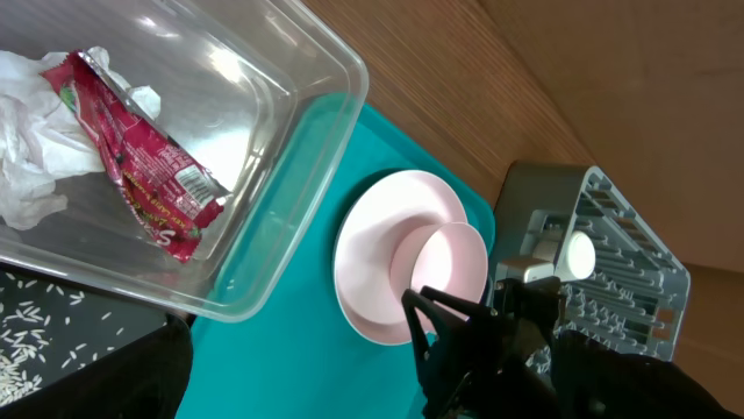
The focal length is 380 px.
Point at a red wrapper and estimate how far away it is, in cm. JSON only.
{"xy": [164, 182], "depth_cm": 25.9}
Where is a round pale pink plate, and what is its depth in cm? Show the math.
Pixel: (412, 201)
Endpoints: (354, 327), (427, 174)
Span in pixels = sqrt((427 - 354)**2 + (327 - 174)**2) = 170 px
Actual span ~ 17.7 cm
Depth = focal length * actual span / span in pixels = 380 * 17.7 / 170 = 39.6 cm
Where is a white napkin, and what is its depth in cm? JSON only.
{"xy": [48, 149], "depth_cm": 21.4}
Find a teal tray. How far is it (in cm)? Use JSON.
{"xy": [287, 366], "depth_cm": 35.4}
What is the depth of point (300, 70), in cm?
29.5
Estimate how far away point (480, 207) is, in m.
0.47
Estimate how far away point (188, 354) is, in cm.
9.5
